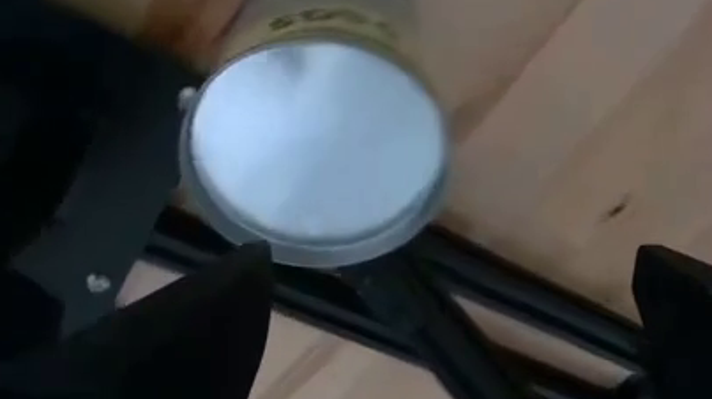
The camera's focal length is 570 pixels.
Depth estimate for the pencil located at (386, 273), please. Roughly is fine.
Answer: I can't spot any pencil.
Locate a can and estimate the distance from the camera (mm).
Answer: (317, 150), 151 millimeters
